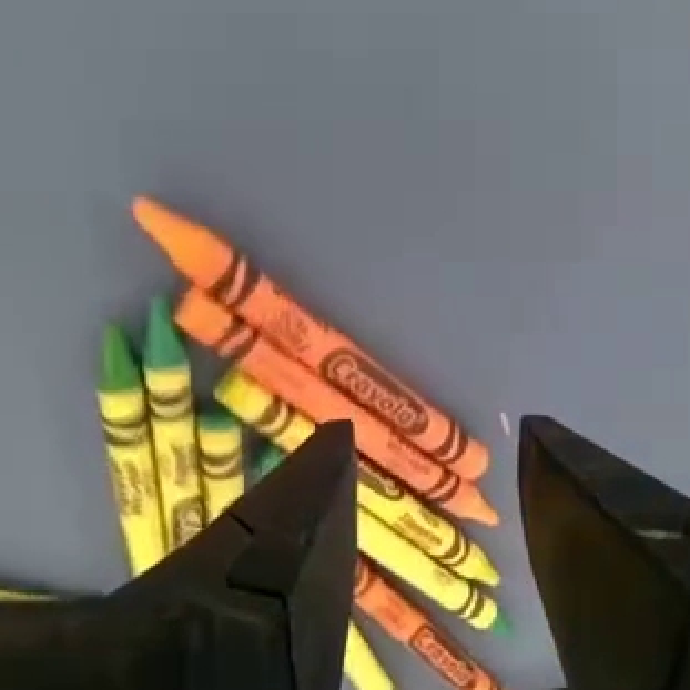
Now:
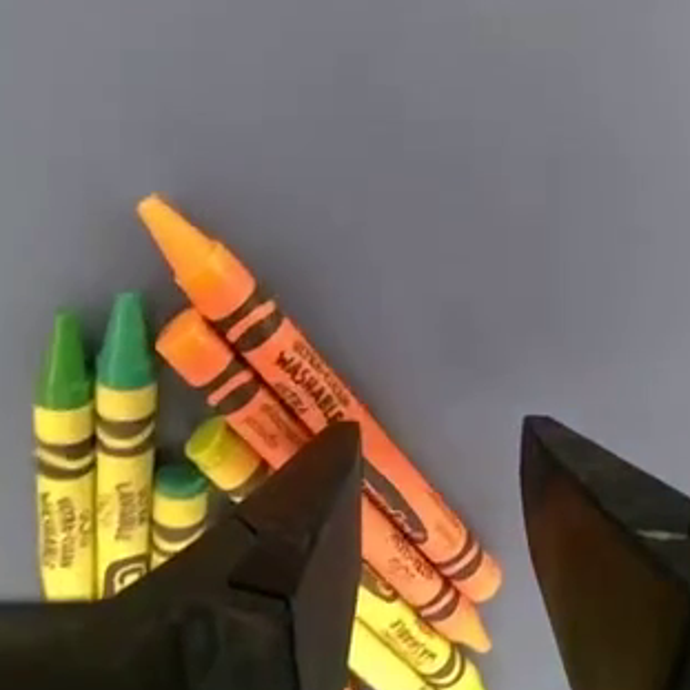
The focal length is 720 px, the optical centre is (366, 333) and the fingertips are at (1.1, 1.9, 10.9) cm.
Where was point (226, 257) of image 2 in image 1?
[207, 235]
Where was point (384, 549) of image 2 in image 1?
[387, 452]
